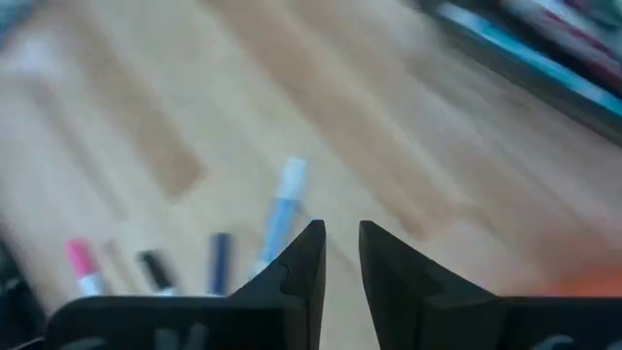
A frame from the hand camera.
I need to move sideways to line up with the blue marker @ (286, 208), and the move is 29 mm left.
The TCP must translate sideways to align with the red marker @ (89, 280), by 212 mm left.
From the hand camera's perspective, the red marker @ (89, 280) is offset from the gripper centerline by 132 mm down.
In the pointing direction, the distance still to close between the jaws and the red marker @ (89, 280) is 135 mm.
